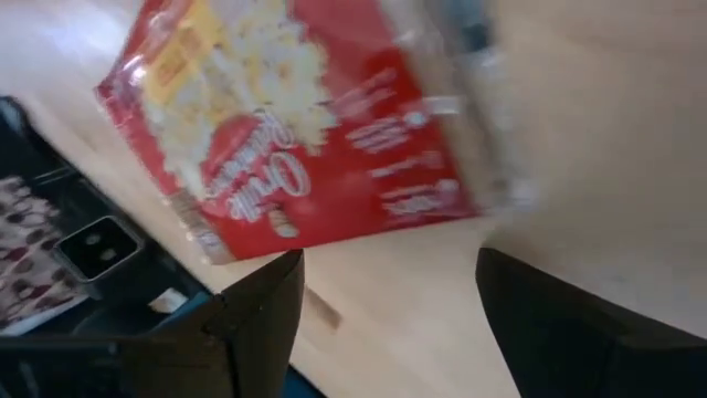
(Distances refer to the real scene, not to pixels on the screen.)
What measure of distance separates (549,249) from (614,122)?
38 millimetres

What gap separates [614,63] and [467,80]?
0.095ft

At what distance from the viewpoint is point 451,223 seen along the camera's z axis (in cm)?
11.3

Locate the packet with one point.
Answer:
(310, 133)

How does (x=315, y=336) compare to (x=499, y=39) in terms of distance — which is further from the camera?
(x=315, y=336)

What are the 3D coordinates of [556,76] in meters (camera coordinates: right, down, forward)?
(0.044, -0.027, 0.077)

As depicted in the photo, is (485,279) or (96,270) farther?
(96,270)

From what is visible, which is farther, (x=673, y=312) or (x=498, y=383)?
(x=498, y=383)

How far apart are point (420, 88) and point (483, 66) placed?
0.052 ft

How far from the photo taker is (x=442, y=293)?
132mm

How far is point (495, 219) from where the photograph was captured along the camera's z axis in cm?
10.3

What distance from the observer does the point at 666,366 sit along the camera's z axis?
0.158 ft

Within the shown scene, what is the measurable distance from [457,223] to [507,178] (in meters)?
0.023

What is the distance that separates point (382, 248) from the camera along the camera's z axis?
138 mm

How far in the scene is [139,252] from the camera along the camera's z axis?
0.258m

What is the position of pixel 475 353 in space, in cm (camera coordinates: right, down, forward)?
(4.7, 5.9, 13.8)

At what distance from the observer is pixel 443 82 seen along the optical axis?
84mm

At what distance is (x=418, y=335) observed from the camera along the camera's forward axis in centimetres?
15.3
